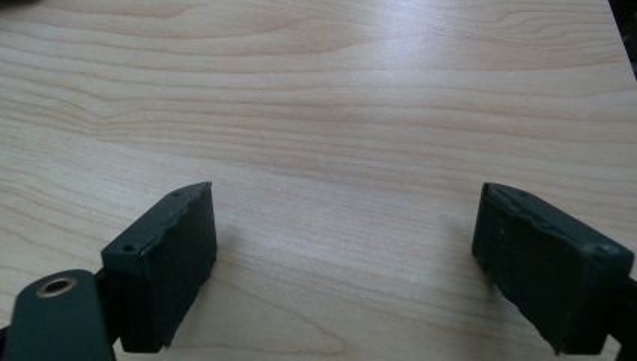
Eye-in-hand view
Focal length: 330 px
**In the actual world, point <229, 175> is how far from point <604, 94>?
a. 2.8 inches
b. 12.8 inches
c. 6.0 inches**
c

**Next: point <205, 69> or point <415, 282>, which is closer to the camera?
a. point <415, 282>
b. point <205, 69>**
a

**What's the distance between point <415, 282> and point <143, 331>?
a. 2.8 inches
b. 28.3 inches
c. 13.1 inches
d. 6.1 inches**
a

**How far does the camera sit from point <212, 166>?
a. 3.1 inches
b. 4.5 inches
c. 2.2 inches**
b

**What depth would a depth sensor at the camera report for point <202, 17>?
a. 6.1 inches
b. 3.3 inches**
a

